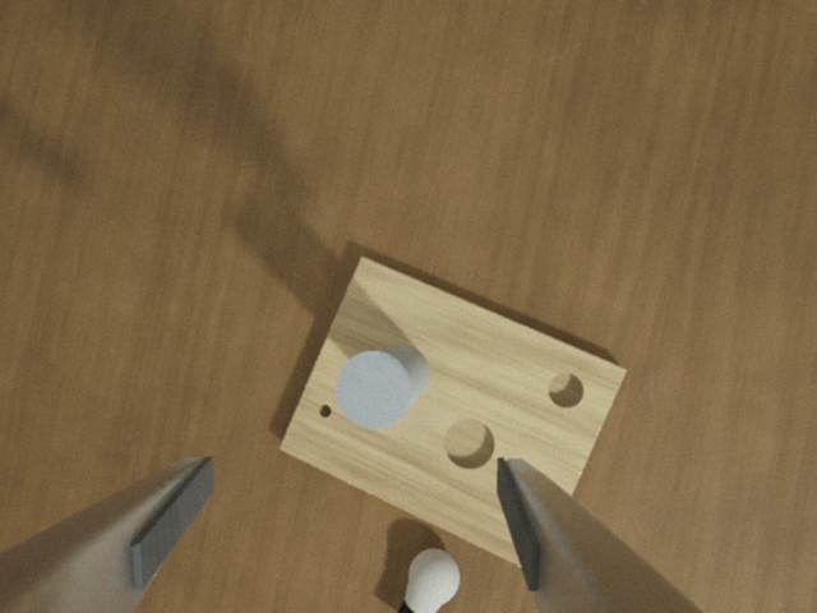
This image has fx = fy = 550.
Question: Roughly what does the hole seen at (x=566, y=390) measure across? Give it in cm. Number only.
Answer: 1.3

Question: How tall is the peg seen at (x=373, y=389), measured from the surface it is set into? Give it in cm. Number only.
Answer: 5.8

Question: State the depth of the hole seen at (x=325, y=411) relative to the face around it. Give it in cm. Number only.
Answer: 0.7

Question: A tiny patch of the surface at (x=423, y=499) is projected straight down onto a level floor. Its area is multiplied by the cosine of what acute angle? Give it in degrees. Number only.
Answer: 0

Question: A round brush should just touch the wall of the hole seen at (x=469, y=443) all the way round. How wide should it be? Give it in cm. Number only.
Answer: 1.9

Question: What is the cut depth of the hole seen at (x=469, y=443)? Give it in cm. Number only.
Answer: 0.5

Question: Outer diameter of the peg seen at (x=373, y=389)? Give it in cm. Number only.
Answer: 2.2

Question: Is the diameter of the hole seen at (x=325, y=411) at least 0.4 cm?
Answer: Yes.

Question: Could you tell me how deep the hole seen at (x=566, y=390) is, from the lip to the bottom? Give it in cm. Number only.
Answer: 0.6

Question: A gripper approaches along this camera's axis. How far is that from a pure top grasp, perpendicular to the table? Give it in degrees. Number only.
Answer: 7

